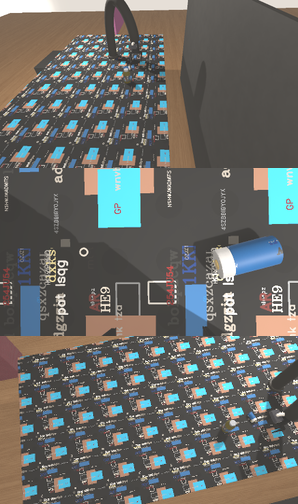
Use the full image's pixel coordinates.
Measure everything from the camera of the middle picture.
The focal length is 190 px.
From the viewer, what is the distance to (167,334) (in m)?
0.18

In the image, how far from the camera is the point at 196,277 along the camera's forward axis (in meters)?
0.17

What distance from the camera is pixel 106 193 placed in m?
0.19

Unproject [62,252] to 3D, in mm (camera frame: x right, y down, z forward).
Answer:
(-84, 1, 192)

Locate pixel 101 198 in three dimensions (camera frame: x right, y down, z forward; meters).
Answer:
(-0.046, -0.052, 0.189)

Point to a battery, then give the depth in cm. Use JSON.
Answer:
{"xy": [247, 256], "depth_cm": 14.5}

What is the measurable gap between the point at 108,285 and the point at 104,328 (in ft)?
0.14

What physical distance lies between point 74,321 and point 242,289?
16.5 centimetres

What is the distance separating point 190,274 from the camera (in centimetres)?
17.6

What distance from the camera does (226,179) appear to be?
0.17 metres

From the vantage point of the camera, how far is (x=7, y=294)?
0.649ft

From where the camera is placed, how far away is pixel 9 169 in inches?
7.91

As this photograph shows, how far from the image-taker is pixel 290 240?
165 mm
